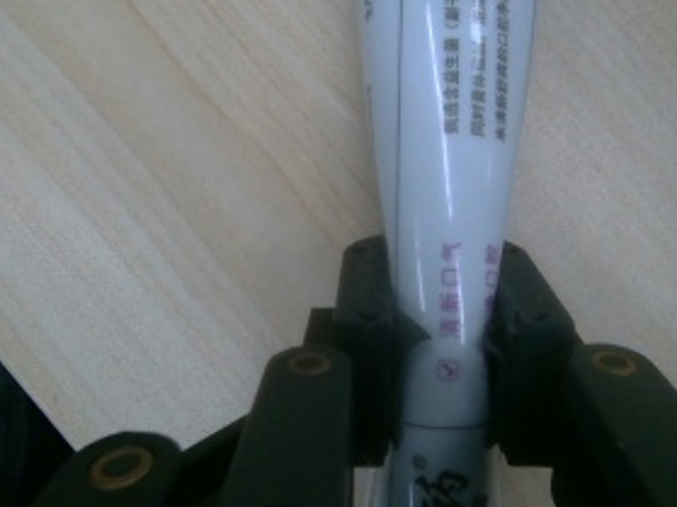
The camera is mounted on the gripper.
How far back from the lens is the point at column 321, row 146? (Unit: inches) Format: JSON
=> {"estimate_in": 4.7}
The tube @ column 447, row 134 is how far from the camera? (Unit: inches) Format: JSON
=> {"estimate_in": 3.0}
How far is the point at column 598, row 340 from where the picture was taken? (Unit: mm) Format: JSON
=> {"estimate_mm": 116}
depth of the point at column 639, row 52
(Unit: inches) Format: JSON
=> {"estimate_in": 4.3}
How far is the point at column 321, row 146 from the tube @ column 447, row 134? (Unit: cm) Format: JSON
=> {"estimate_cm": 4.7}
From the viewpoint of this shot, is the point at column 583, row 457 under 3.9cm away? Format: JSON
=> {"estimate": false}
